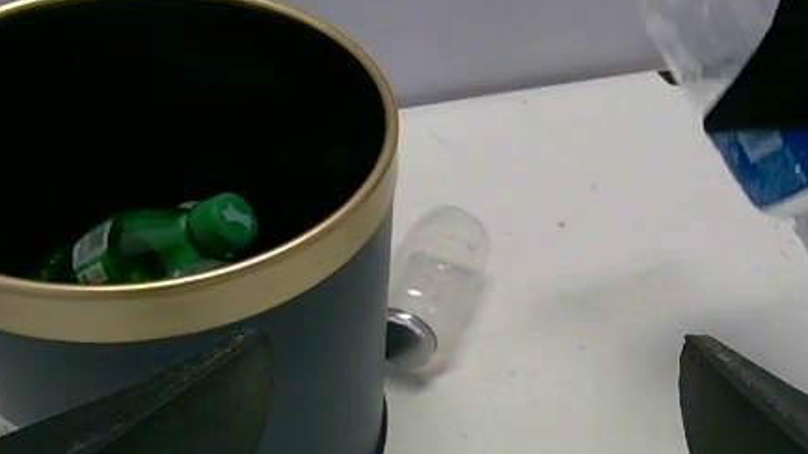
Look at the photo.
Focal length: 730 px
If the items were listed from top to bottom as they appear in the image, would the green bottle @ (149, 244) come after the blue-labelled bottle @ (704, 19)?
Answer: Yes
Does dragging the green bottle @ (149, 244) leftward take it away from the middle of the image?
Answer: Yes
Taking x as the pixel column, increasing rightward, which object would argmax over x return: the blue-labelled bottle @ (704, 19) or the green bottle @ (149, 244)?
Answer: The blue-labelled bottle
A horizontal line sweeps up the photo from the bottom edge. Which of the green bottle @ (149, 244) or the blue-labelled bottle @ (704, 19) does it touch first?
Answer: The green bottle
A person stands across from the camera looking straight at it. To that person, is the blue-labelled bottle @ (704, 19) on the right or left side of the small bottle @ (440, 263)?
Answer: Left
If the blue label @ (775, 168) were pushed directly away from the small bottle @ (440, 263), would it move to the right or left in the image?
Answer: Right
